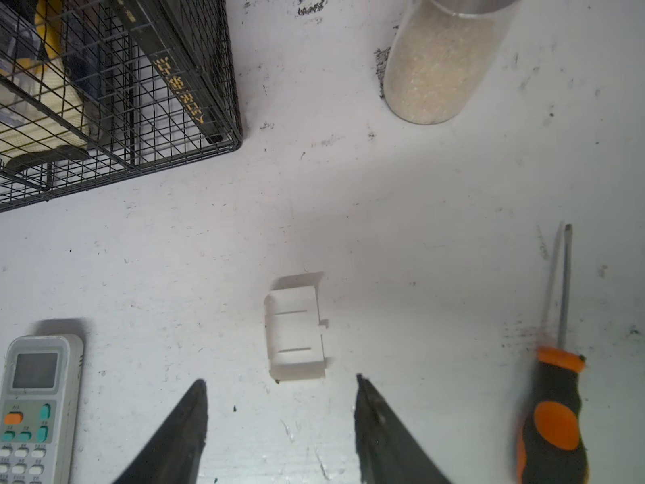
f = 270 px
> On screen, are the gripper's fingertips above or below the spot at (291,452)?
above
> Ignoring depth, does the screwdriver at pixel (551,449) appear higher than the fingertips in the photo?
no
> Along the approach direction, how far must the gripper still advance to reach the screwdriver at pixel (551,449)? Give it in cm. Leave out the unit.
1.3
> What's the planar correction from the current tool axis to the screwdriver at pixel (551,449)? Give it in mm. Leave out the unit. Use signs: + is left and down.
(-136, 62)
